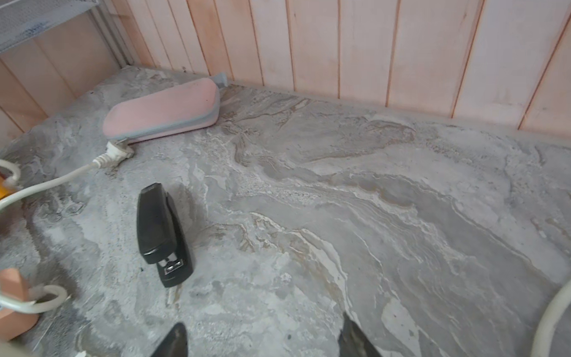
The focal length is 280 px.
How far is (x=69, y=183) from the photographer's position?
14.95 inches

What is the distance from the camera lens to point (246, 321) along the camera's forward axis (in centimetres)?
22.1

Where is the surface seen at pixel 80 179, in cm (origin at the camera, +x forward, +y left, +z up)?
(38.2, 29.1, -0.1)

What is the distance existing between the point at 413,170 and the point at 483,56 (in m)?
0.137

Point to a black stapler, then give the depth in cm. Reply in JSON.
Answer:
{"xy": [157, 225], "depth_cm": 24.3}

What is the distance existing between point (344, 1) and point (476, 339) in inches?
13.29

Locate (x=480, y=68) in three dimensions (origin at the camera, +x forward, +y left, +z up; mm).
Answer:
(316, -207, 110)

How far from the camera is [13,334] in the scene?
234 mm

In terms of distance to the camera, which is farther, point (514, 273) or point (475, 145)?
point (475, 145)

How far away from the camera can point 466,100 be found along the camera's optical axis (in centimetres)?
34.2

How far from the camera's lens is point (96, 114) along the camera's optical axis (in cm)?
50.3

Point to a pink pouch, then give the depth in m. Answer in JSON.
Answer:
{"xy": [161, 115], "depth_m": 0.385}

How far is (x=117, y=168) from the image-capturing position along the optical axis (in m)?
0.382

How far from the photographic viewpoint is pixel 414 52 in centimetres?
34.0

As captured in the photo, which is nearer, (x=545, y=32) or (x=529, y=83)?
(x=545, y=32)

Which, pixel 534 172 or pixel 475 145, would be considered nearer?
pixel 534 172

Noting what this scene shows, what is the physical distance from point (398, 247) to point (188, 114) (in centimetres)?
29.9

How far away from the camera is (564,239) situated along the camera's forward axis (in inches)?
8.83

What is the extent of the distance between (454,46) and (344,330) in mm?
329
